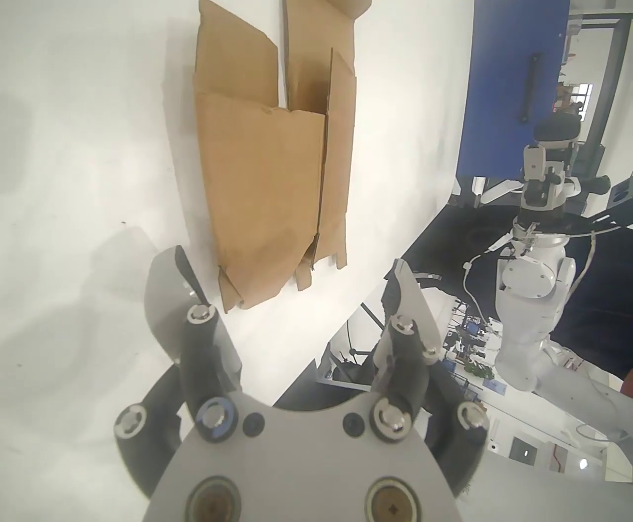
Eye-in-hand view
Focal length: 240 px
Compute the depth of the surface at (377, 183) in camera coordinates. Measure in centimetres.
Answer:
28.4 centimetres.
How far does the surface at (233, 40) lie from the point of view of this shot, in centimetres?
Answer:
10.6 centimetres.
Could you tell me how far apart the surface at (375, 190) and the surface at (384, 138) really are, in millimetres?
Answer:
57 millimetres.
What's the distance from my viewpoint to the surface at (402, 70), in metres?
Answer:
0.256 metres.
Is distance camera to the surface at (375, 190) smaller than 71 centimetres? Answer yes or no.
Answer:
Yes.
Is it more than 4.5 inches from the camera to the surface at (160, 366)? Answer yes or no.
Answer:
Yes.
